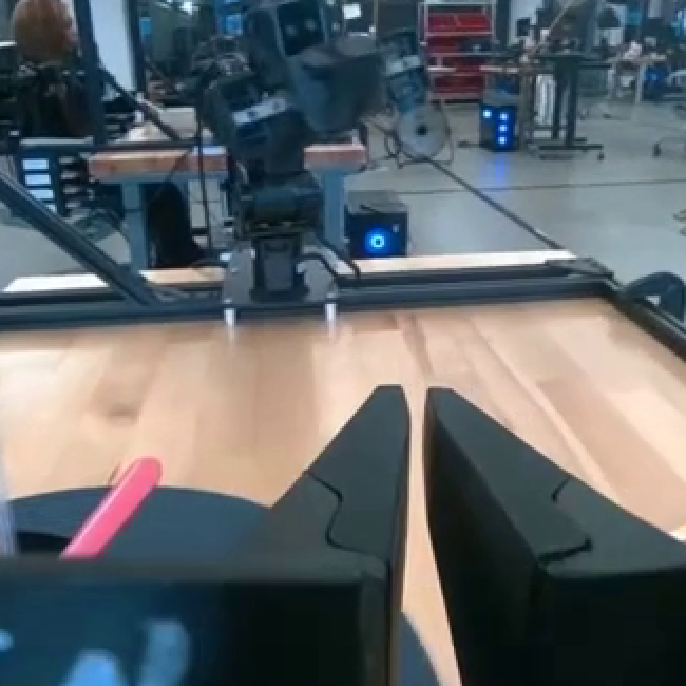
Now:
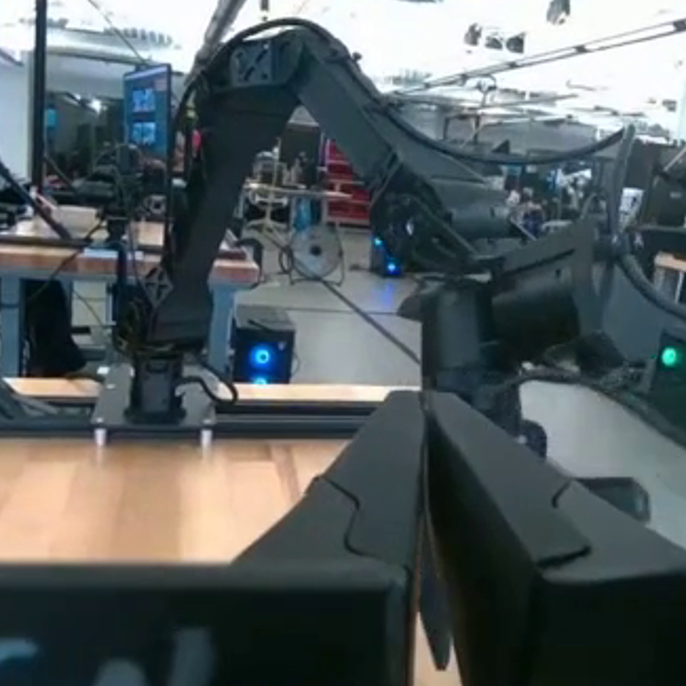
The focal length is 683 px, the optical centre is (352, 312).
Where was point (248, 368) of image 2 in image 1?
[364, 252]
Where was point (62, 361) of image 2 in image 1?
[186, 255]
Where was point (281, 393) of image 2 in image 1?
[401, 265]
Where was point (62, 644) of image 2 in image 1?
on the gripper
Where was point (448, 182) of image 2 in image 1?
moved
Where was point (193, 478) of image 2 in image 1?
[323, 349]
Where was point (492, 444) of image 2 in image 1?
on the gripper
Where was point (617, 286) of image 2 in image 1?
moved
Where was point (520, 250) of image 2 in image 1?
moved
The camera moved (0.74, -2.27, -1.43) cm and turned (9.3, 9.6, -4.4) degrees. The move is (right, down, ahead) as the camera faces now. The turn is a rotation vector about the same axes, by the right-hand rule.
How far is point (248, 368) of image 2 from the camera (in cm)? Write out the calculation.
In image 1: (364, 252)
Lens distortion: small
Corrected for the turn = (364, 252) rotated by (-9.3, -9.6, 4.4) degrees = (249, 360)
Parallax in y = 360 - 368 = -8 px, too small to triangulate
Depth by eye ≈ 307.5 cm
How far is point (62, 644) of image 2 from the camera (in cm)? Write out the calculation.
In image 1: it moves with the camera, so can't triangulate
Depth by eye ≈ 3.3 cm
